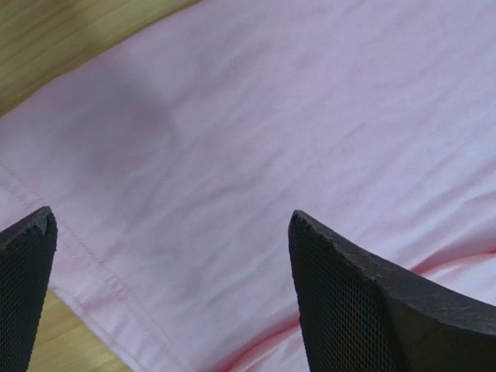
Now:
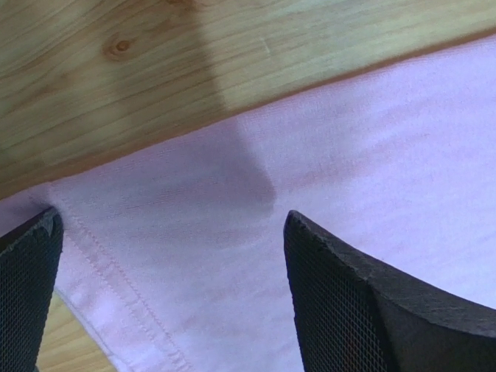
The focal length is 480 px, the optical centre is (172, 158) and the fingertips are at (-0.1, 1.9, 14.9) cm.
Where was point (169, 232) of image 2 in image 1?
[82, 164]
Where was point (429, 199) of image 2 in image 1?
[290, 105]
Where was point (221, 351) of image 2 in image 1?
[152, 273]
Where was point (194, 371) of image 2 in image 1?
[132, 295]
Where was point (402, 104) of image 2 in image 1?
[241, 22]
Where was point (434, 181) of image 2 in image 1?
[289, 87]
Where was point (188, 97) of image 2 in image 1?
[51, 40]
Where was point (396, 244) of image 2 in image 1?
[276, 149]
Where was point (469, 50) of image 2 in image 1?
out of view
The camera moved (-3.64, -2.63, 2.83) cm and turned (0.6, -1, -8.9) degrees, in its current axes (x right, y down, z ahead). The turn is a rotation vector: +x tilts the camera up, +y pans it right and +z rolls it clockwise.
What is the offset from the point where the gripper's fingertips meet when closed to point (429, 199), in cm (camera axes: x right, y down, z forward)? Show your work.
In image 1: (290, 105)
Lens distortion: small
With the camera's turn undone = (290, 105) rotated by (-0.6, 1, 8.9) degrees = (305, 129)
Disparity in x = 305 - 429 = -124 px
Pixels from centre = 305 - 172 = 133 px
Depth = (focal length * move right - pixels from centre * move ahead) / disparity = (480 * (-3.64) - 133 * 2.83) / (-124) = (-1747.2 - 376.39) / (-124) = -2123.59 / (-124) = 17.1 cm
Right of the camera = (x - centre x) * depth / focal length = (429 - 172) * 17.1 / 480 = 9.2 cm
Down from the camera = (y - centre y) * depth / focal length = (199 - 158) * 17.1 / 480 = 1.5 cm
From the fingertips = (right, down, depth) - fingertips = (9.2, 1.5, 17.1) - (-0.1, 1.9, 14.9) = (9.3, -0.4, 2.2) cm
Would the fingertips close on that exact spot? no
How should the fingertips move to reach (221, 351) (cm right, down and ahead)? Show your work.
In image 1: (152, 273)
Lens distortion: small
With the camera's turn undone = (152, 273) rotated by (-0.6, 1, 8.9) degrees = (142, 274)
Disparity in x = 142 - 221 = -79 px
Pixels from centre = 142 - 172 = -30 px
Depth = (focal length * move right - pixels from centre * move ahead) / disparity = (480 * (-3.64) - (-30) * 2.83) / (-79) = (-1747.2 - (-84.9)) / (-79) = -1662.3 / (-79) = 21.0 cm
Right of the camera = (x - centre x) * depth / focal length = (221 - 172) * 21.0 / 480 = 2.1 cm
Down from the camera = (y - centre y) * depth / focal length = (351 - 158) * 21.0 / 480 = 8.4 cm
From the fingertips = (right, down, depth) - fingertips = (2.1, 8.4, 21.0) - (-0.1, 1.9, 14.9) = (2.2, 6.5, 6.1) cm
Would the fingertips close on that exact spot? no
